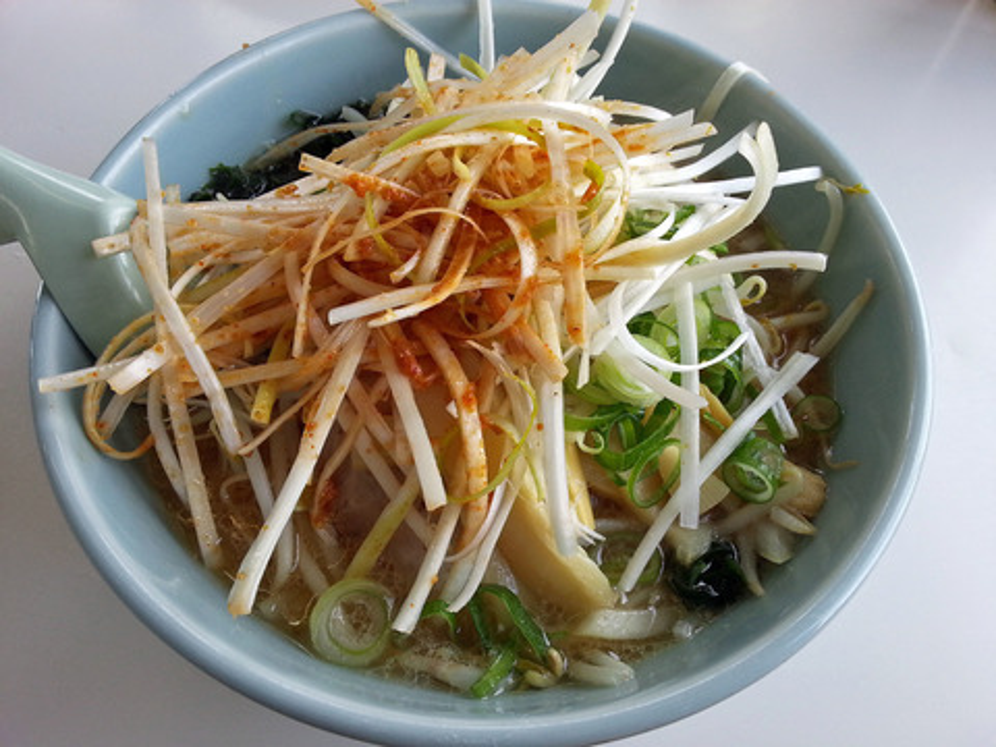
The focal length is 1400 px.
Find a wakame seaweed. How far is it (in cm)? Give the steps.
Pixel: (279, 169)
Edge pixels: (191, 200), (368, 108)
Apparent size = √((368 - 191)² + (200 - 108)²) = 199 px
Real size ≈ 5.2 cm
Distance = focal length × real size / apparent size = 1400 × 5.2 / 199 = 36.6 cm
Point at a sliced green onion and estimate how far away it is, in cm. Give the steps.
Pixel: (351, 623)
Edge pixels: (335, 662), (368, 579)
Apparent size = √((368 - 335)² + (662 - 579)²) = 89 px
Real size ≈ 1.9 cm
Distance = focal length × real size / apparent size = 1400 × 1.9 / 89 = 29.9 cm
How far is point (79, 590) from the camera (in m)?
0.330
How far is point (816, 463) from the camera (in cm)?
33.2
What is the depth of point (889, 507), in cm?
29.5
